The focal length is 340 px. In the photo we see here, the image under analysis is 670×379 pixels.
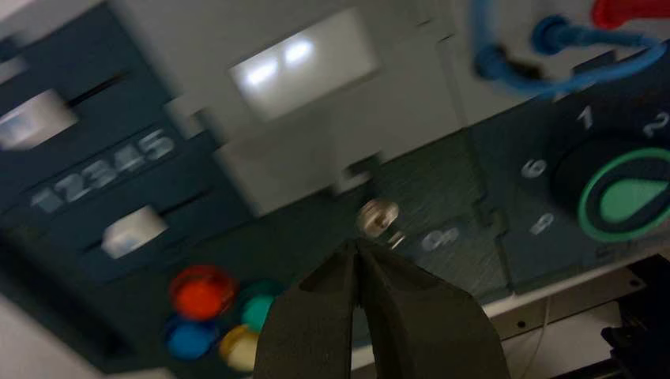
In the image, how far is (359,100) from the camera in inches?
5.40

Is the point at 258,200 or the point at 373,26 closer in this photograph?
the point at 373,26

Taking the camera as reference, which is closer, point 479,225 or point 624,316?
point 479,225

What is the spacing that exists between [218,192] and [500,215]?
0.437 ft

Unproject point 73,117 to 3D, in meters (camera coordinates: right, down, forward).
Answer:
(-0.102, -0.029, 0.132)

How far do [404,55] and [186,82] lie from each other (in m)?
0.084

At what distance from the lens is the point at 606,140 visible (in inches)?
5.68

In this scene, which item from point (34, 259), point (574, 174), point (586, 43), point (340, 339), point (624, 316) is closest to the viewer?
point (340, 339)

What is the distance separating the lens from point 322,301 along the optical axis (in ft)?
0.273

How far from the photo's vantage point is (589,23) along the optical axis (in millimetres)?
129

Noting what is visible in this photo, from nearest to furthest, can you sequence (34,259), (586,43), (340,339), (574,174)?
(340,339) < (586,43) < (574,174) < (34,259)

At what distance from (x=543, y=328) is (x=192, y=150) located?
1.526ft

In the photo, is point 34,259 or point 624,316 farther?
point 624,316

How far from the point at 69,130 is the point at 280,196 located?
0.287 ft

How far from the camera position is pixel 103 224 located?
6.12 inches

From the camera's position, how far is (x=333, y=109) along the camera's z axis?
138 millimetres

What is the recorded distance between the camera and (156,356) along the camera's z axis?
0.655 ft

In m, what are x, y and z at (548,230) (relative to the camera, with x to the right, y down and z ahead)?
(0.108, 0.020, 0.171)

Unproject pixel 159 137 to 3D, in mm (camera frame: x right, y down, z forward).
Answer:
(-71, -22, 138)

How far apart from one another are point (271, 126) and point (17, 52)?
0.092m

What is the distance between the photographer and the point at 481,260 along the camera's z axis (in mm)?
178

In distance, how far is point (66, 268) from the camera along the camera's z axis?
0.546ft

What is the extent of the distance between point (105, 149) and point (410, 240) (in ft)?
0.464
